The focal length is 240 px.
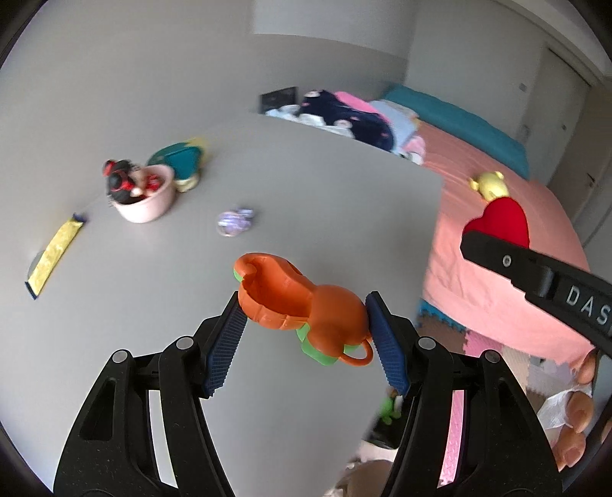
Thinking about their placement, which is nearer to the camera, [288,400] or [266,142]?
[288,400]

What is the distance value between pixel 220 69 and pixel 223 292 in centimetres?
47.2

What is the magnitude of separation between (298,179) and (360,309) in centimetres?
27.8

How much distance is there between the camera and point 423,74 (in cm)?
182.2

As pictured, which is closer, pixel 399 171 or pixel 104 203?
pixel 104 203

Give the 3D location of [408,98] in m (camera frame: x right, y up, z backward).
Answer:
(0.821, 1.170, -1.467)

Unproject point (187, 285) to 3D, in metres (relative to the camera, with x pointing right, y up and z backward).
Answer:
(-0.120, -0.040, -0.218)

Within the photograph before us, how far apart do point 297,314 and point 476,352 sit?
1172 mm

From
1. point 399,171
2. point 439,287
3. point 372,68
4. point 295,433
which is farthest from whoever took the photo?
point 372,68

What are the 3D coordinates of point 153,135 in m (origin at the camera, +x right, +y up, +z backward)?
(-0.284, 0.207, -0.336)

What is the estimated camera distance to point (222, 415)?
5.54 inches

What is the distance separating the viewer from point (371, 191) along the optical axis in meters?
0.334

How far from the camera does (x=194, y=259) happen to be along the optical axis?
23.8 centimetres

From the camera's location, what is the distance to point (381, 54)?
111.2 cm

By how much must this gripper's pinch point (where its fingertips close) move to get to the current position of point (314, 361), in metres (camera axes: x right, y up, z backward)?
(0.008, -0.062, -0.050)

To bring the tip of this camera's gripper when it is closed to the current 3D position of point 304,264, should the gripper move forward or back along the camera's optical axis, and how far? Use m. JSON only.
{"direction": "forward", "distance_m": 0.114}

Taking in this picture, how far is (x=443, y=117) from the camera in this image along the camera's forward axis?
1.338 metres

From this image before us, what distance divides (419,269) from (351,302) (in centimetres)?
17.7

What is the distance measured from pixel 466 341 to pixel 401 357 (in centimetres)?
114.3

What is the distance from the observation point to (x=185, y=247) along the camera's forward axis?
24.7cm

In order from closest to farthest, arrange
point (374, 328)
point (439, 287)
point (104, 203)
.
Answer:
point (374, 328) → point (104, 203) → point (439, 287)

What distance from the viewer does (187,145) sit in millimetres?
279

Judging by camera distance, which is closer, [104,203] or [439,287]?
[104,203]

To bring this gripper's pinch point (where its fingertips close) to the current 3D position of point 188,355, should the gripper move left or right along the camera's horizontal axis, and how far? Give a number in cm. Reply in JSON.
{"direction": "left", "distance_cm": 4.0}

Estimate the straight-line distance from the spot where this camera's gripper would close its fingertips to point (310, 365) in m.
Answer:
0.080

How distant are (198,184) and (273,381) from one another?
282 mm

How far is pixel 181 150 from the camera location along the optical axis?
0.271m
